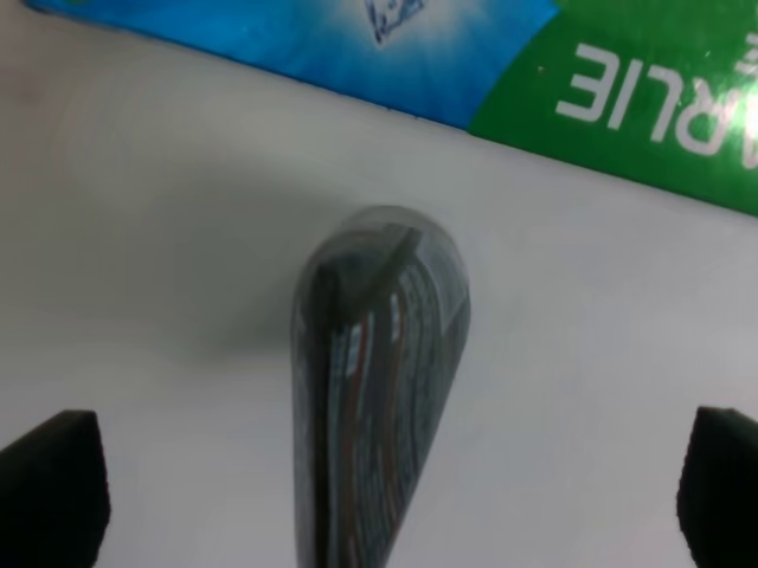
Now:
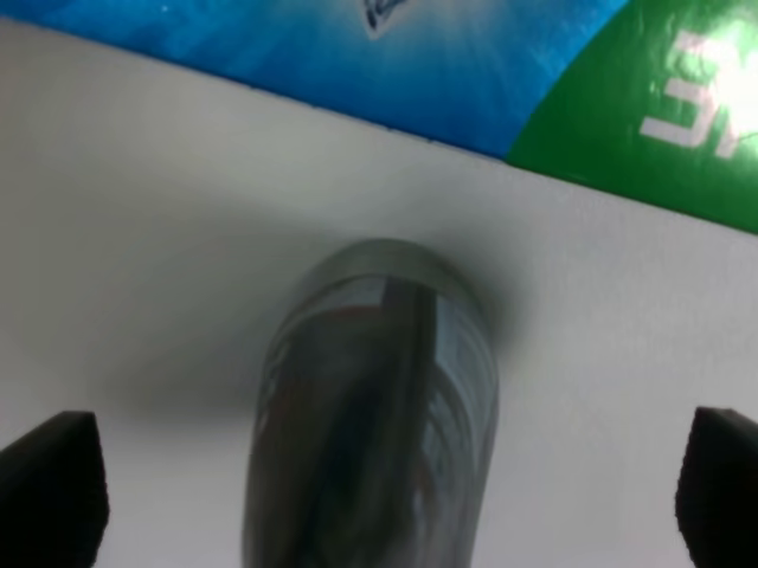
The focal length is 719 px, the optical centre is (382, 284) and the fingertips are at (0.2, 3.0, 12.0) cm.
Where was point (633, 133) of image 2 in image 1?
[551, 112]
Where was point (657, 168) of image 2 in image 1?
[568, 136]
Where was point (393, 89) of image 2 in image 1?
[392, 82]
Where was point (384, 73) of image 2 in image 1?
[386, 73]
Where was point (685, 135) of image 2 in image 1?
[586, 113]
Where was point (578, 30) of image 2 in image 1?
[513, 43]
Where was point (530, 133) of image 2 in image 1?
[483, 111]
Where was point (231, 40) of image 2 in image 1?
[286, 51]
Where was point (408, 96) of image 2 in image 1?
[401, 87]
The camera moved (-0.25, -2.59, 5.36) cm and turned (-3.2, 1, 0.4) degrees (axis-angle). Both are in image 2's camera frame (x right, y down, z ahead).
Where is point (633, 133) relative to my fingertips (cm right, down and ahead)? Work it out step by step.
Match in image 1: (551, 112)
Lens distortion: small
Corrected for the turn = (551, 112) rotated by (3.2, -1, -0.4) degrees = (539, 69)
Parallax in x = 539 - 633 = -94 px
Pixels from centre = 539 - 382 = 157 px
Depth = (focal length * move right - pixels from centre * move ahead) / parallax = (719 * (-0.25) - 157 * 5.36) / (-94) = (-179.75 - 841.52) / (-94) = -1021.27 / (-94) = 10.9 cm
Right of the camera = (x - centre x) * depth / focal length = (633 - 382) * 10.9 / 719 = 3.8 cm
Down from the camera = (y - centre y) * depth / focal length = (133 - 284) * 10.9 / 719 = -2.3 cm
From the fingertips = (right, down, depth) - fingertips = (3.8, -2.3, 10.9) - (0.2, 3.0, 12.0) = (3.6, -5.3, -1.1) cm
Between the fingers? no
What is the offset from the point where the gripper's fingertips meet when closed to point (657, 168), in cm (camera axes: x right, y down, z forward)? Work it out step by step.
Match in image 1: (568, 136)
Lens distortion: small
Corrected for the turn = (568, 136) rotated by (3.2, -1, -0.4) degrees = (556, 93)
Parallax in x = 556 - 657 = -101 px
Pixels from centre = 556 - 382 = 174 px
Depth = (focal length * move right - pixels from centre * move ahead) / parallax = (719 * (-0.25) - 174 * 5.36) / (-101) = (-179.75 - 932.64) / (-101) = -1112.39 / (-101) = 11.0 cm
Right of the camera = (x - centre x) * depth / focal length = (657 - 382) * 11.0 / 719 = 4.2 cm
Down from the camera = (y - centre y) * depth / focal length = (168 - 284) * 11.0 / 719 = -1.8 cm
From the fingertips = (right, down, depth) - fingertips = (4.2, -1.8, 11.0) - (0.2, 3.0, 12.0) = (4.0, -4.8, -1.0) cm
Between the fingers? no
